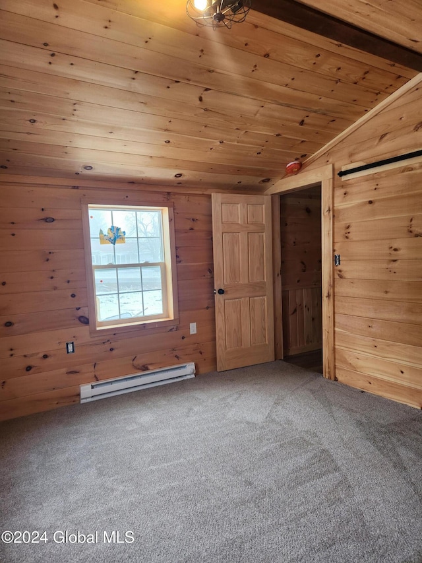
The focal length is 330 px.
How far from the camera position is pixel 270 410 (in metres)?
2.81

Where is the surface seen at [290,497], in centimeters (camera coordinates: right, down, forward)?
(42, 115, 176)

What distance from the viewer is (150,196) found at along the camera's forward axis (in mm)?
3455

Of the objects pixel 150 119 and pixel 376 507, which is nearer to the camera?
pixel 376 507

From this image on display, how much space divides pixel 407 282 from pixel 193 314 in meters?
2.13

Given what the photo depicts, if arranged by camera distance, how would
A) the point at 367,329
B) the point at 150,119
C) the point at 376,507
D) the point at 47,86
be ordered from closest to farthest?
the point at 376,507 → the point at 47,86 → the point at 150,119 → the point at 367,329

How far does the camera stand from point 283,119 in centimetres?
284

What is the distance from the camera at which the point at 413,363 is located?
2695 mm

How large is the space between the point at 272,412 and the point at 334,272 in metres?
1.48

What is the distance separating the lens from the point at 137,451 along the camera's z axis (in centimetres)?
228

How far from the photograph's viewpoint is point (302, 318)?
464 centimetres

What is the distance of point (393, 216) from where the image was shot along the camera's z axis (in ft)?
9.09

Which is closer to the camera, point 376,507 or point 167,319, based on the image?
point 376,507

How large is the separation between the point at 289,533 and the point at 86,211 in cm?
287

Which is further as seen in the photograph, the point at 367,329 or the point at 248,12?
the point at 367,329

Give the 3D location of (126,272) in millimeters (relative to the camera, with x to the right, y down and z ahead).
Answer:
(-881, -90, 3480)

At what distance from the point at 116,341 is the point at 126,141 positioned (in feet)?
6.13

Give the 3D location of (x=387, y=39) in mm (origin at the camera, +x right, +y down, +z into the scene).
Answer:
(1171, -1603, 2205)

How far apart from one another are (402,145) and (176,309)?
8.47 feet

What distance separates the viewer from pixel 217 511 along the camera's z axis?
1.69 metres

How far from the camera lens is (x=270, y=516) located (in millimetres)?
1645

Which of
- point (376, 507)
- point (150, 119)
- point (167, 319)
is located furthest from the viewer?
point (167, 319)

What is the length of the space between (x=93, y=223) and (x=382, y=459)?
3.06 meters
